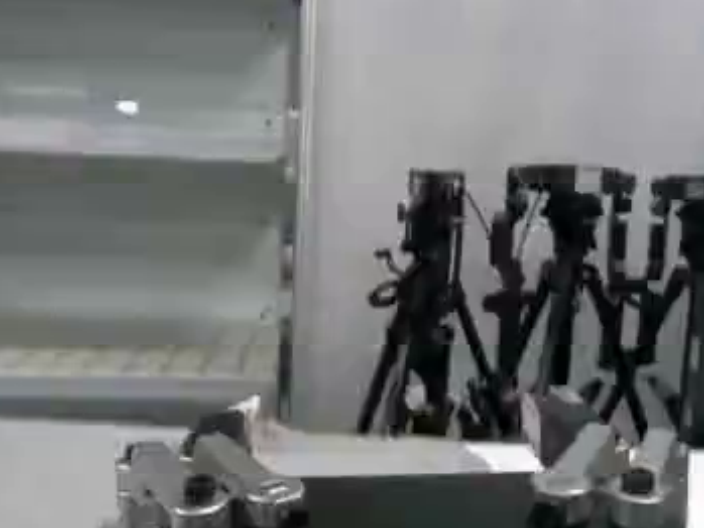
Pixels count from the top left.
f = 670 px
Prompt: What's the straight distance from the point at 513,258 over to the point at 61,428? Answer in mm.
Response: About 774 mm

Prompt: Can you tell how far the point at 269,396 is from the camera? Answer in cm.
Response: About 101.7 cm

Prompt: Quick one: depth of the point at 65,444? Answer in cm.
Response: About 61.7 cm

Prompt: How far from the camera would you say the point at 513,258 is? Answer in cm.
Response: About 115.8 cm

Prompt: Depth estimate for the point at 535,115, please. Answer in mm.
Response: About 1609 mm

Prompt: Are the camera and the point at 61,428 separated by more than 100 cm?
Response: No

